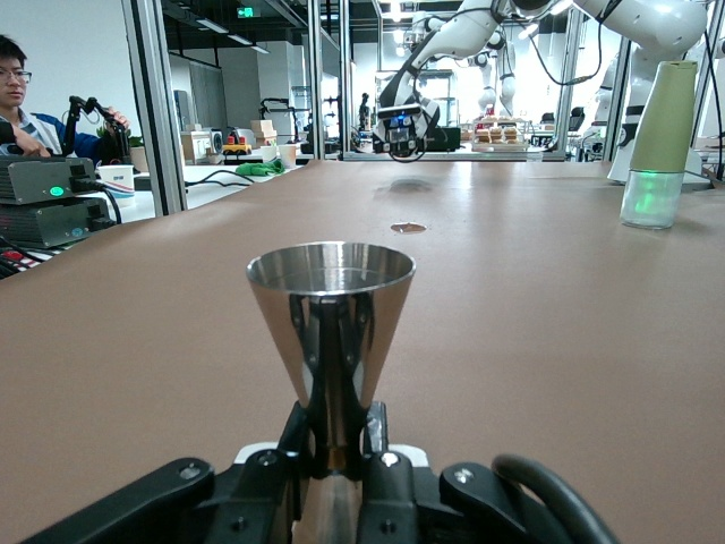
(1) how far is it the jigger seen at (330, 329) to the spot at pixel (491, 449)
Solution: roughly 6.0in
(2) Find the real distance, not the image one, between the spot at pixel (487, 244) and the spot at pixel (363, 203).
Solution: 14.3in
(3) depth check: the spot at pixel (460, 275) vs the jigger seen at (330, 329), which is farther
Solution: It's the spot at pixel (460, 275).
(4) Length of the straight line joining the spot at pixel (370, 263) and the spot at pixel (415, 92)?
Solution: I get 43.1in.
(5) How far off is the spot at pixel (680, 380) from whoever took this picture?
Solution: Maybe 10.8in.
